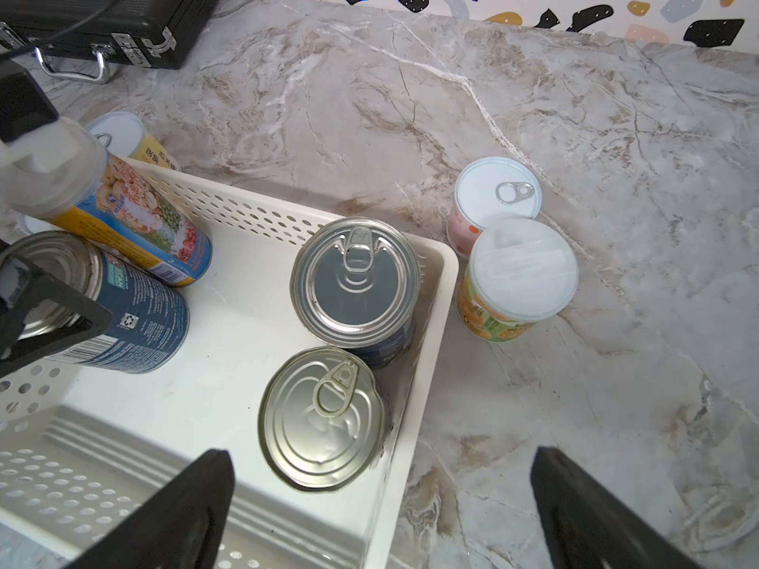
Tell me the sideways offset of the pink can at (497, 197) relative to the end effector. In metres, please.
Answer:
Right by 0.098 m
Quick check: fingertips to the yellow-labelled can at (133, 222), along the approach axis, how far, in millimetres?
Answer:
184 mm
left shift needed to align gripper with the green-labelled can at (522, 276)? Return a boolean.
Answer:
False
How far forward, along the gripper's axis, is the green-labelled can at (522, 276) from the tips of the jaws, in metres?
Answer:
0.145 m
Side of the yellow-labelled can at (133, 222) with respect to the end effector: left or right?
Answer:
Left
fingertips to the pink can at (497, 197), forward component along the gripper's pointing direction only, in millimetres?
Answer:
223 mm
